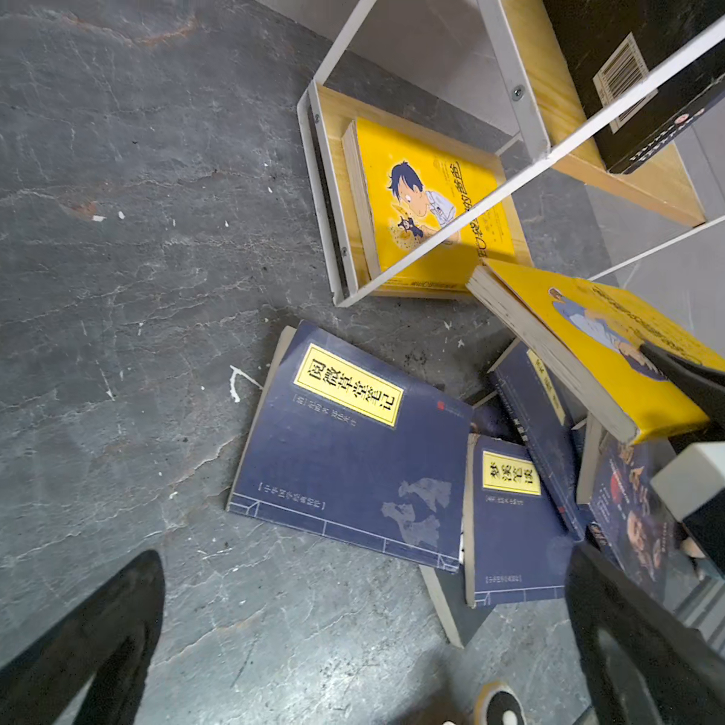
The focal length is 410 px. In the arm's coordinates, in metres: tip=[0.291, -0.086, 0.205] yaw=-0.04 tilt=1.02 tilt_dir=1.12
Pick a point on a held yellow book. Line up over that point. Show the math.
Held yellow book: pixel (598, 351)
Going straight down, the gripper lands at: (184, 561)
Error right in the image ~ 0.175 m
Error up in the image ~ 0.102 m
Image right, in the arm's axes = (cos(yaw), sin(yaw)) = (cos(-0.04), sin(-0.04)) = (0.999, -0.040)
Image up, in the arm's axes = (-sin(yaw), cos(yaw)) = (0.040, 0.999)
Move = error right * image right + error up * image up = 0.175 * (0.999, -0.040) + 0.102 * (0.040, 0.999) = (0.179, 0.095) m
Goal = tip + move = (0.291, -0.086) + (0.179, 0.095) = (0.470, 0.009) m
Distance to move = sqrt(0.179**2 + 0.095**2) = 0.203 m
Already lined up (within 0.02 m)? 0.203 >= 0.02, so no
